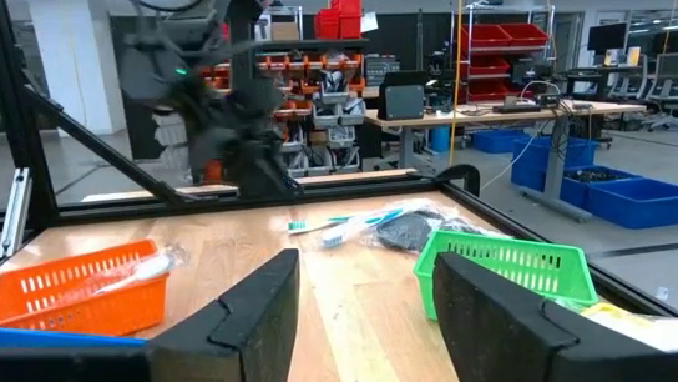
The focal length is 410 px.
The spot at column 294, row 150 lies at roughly 2.47 m from the camera.
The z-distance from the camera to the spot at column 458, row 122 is 2.52 m.
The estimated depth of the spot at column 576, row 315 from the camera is 0.07 m.
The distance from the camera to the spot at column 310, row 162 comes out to 2.56 m.
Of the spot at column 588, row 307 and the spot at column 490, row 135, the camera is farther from the spot at column 490, row 135.
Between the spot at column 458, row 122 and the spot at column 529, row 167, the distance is 1.28 m.
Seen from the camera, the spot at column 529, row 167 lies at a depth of 3.44 m.
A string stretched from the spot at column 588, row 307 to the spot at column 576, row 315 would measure 0.31 m.
